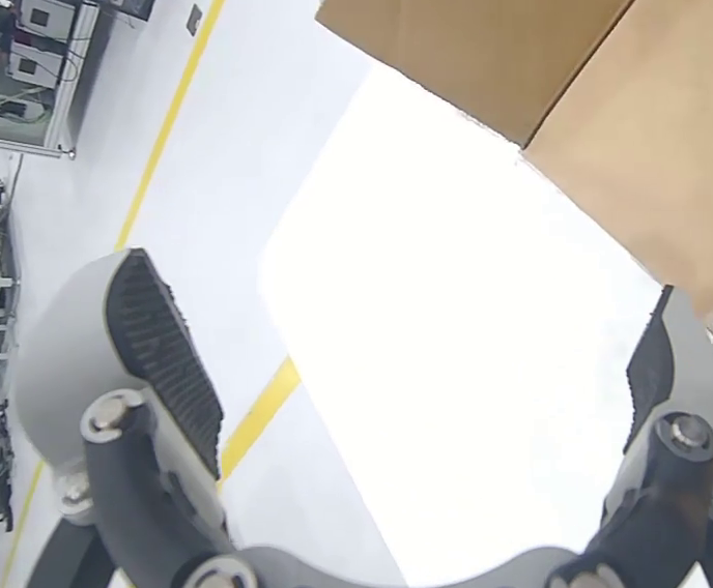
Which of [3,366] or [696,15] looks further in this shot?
[3,366]

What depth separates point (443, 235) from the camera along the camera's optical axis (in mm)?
487

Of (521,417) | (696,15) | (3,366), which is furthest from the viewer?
(3,366)

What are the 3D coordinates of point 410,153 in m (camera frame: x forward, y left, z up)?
(0.515, -0.057, 0.148)

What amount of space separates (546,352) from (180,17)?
2.465 meters

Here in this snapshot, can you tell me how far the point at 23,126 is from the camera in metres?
3.049

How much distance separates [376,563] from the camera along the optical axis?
4.539 ft

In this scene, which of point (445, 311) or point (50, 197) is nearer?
point (445, 311)

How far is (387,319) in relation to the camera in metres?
0.545

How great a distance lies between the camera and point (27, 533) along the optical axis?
13.194 feet

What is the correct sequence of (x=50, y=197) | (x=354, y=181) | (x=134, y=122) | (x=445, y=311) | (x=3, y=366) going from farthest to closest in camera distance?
(x=3, y=366) → (x=50, y=197) → (x=134, y=122) → (x=354, y=181) → (x=445, y=311)

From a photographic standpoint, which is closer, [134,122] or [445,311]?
[445,311]

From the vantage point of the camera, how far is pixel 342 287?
59.7cm

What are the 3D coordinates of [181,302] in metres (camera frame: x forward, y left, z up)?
(2.196, 0.740, -0.036)

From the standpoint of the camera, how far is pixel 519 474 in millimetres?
429

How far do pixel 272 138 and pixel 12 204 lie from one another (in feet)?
12.729

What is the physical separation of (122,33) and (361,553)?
2.861 meters

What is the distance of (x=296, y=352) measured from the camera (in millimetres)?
661

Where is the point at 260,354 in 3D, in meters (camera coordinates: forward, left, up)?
(1.781, 0.330, -0.209)

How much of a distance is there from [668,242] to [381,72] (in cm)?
42.4

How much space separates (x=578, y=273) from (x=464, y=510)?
250 mm

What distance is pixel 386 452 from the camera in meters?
0.546

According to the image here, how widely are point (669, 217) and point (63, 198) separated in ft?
12.733
